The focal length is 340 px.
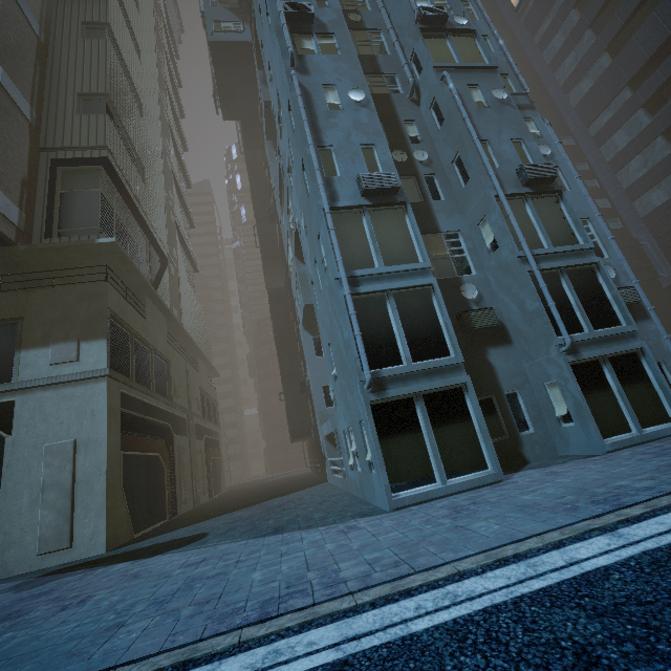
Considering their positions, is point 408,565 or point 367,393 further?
point 367,393

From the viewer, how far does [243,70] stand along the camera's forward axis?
2570 centimetres

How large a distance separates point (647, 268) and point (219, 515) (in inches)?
1299

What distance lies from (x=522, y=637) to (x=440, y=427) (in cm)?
625

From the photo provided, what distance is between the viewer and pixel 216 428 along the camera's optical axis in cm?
3322

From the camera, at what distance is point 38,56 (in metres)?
17.3

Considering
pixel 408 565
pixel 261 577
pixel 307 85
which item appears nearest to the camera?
pixel 408 565

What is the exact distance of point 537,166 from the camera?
1202 cm

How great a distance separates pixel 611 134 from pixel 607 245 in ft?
71.4

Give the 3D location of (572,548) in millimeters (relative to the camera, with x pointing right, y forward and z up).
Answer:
(2757, 3895, -2477)

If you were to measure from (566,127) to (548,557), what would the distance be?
3819cm

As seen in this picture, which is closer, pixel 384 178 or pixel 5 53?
pixel 384 178

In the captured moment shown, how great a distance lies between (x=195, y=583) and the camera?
5.56 meters

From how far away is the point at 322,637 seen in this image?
3.17m

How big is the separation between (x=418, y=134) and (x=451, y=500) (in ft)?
46.6

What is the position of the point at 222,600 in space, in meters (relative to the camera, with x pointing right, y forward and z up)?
(-1.53, 4.54, -3.58)

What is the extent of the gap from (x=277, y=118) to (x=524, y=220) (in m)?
12.7

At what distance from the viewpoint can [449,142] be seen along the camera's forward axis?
13.2m

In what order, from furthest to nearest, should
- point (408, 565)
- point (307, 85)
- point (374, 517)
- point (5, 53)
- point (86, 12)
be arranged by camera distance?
point (86, 12)
point (5, 53)
point (307, 85)
point (374, 517)
point (408, 565)

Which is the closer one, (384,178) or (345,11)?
(384,178)

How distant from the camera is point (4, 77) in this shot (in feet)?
47.3

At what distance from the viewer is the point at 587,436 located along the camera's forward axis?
9203 mm

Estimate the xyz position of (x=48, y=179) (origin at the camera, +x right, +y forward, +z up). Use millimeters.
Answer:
(-13388, 15664, 7269)
